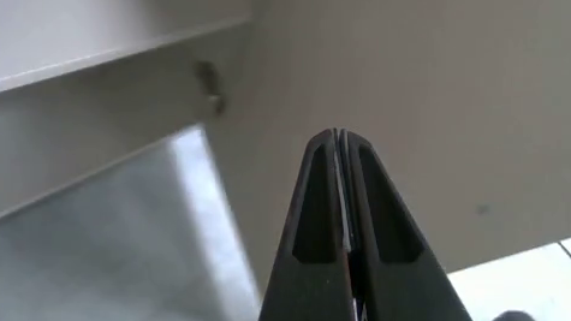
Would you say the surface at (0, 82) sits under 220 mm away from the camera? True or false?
false
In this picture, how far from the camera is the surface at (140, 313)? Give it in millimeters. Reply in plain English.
Estimated at 710 mm.
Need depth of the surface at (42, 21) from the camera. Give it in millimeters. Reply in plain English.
The depth is 406 mm.
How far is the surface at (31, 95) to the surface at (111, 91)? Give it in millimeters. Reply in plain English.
~116 mm
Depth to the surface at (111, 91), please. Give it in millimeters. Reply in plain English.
I'd say 699 mm.
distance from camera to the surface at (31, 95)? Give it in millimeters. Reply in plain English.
About 630 mm.
